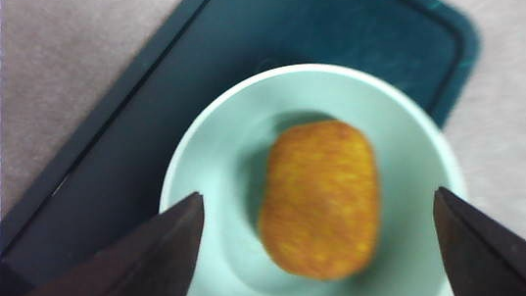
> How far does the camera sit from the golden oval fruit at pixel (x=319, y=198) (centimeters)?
Its depth is about 18.9 cm.
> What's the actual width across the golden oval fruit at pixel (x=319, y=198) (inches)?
I'd say 2.1 in.
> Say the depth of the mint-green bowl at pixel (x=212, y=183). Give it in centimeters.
Looks like 21.1 cm.
